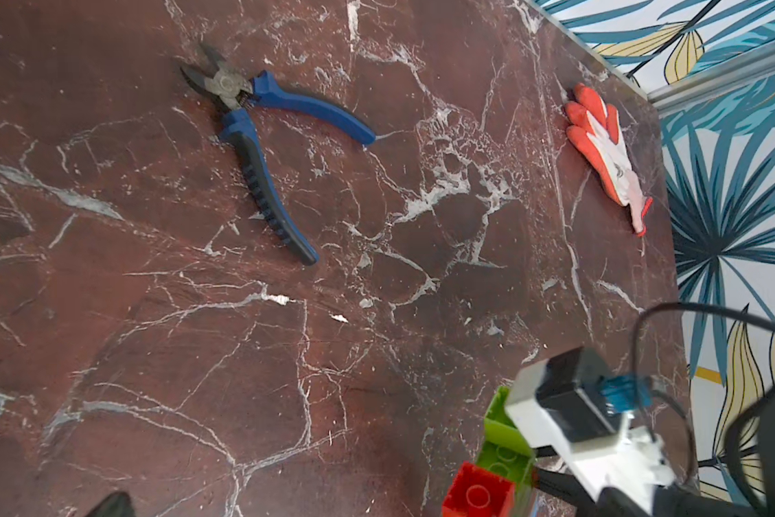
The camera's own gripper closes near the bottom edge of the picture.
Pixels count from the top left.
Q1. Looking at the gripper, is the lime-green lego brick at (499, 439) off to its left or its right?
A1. For the lime-green lego brick at (499, 439), it's right.

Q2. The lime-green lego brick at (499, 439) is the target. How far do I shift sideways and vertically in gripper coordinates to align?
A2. Shift 0.09 m to the right and 0.15 m down.

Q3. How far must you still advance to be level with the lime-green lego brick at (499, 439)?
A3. 0.15 m along the approach axis.

